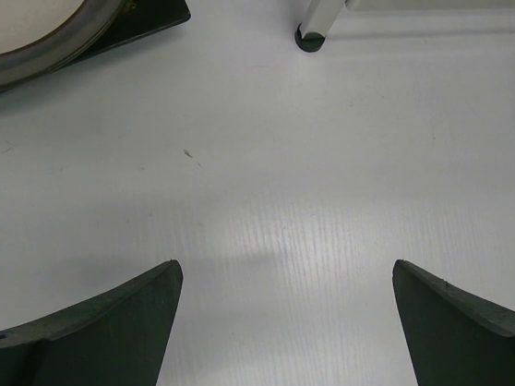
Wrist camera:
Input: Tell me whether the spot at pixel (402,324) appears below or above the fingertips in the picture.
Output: below
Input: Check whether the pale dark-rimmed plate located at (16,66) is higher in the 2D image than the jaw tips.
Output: yes
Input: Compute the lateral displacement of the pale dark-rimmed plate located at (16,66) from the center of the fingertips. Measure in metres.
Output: 0.155 left
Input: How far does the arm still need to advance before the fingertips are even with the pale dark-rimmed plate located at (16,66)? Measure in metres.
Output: 0.118
